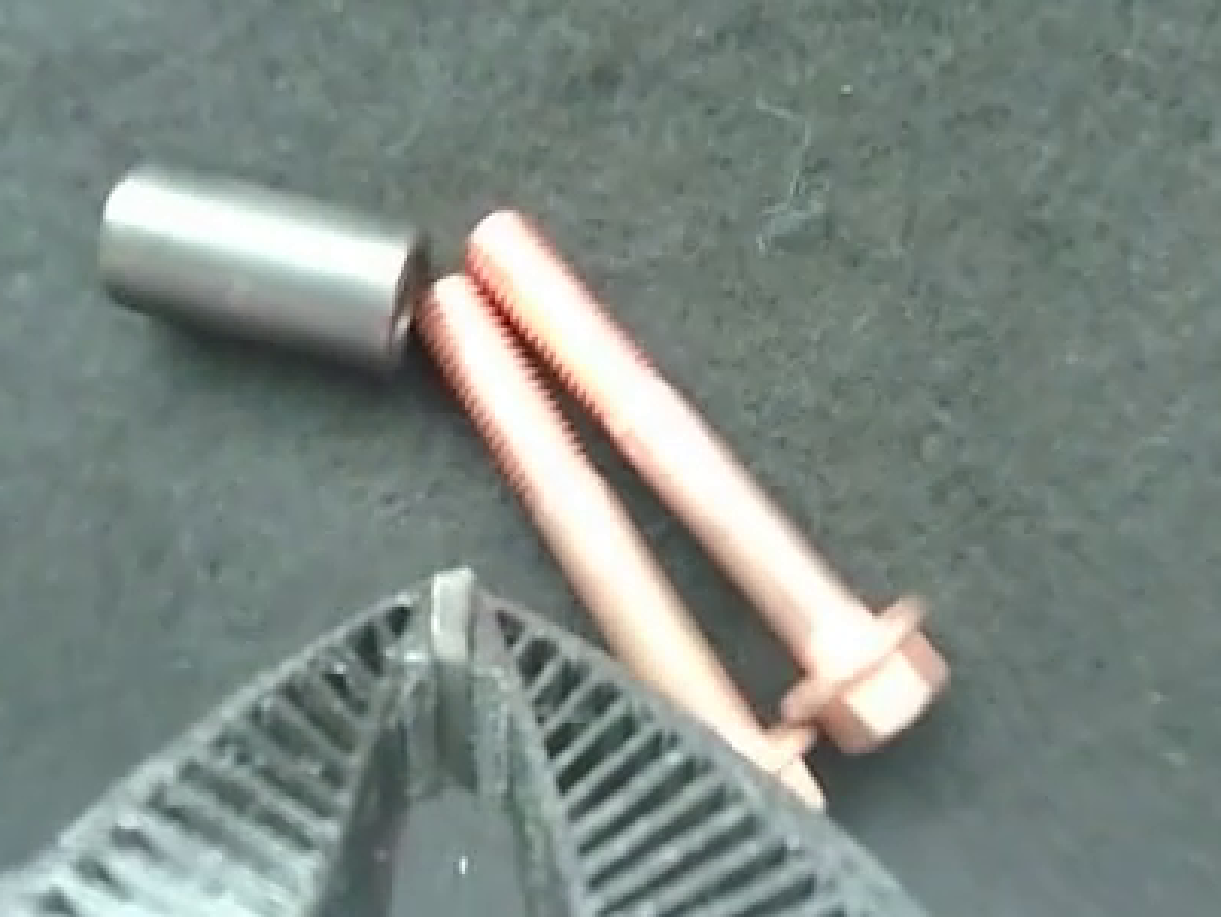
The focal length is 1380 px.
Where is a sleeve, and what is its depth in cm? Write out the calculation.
Pixel: (259, 268)
Opposite edges: (102, 226), (414, 304)
Size in the image = sqrt((414 - 102)**2 + (304 - 226)**2) = 322 px
Actual size ~ 3.6 cm
Depth = focal length * actual size / size in the image = 1380 * 3.6 / 322 = 15.4 cm
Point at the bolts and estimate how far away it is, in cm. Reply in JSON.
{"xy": [687, 463], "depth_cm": 15.8}
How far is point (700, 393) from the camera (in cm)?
16.9
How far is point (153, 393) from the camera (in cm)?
16.9
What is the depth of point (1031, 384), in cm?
17.1
